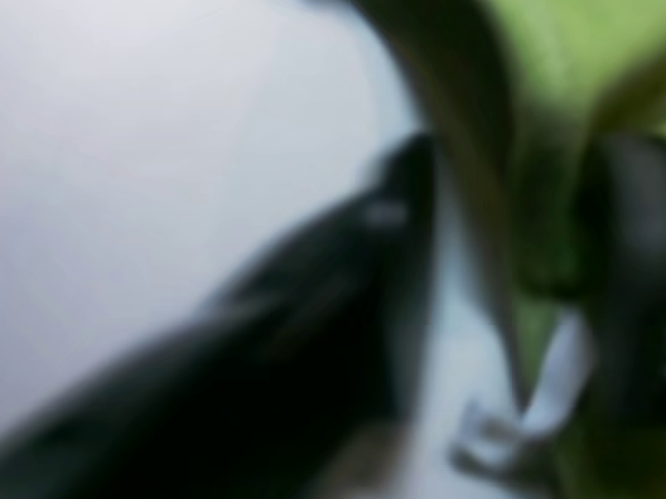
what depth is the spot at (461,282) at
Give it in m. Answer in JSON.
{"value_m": 0.119}
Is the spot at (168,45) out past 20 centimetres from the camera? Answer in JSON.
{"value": false}
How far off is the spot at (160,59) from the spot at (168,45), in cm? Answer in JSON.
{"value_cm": 0.3}
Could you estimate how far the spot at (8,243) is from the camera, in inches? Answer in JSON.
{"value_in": 4.6}
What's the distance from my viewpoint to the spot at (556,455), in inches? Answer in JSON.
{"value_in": 4.6}
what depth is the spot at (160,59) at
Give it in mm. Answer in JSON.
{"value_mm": 122}
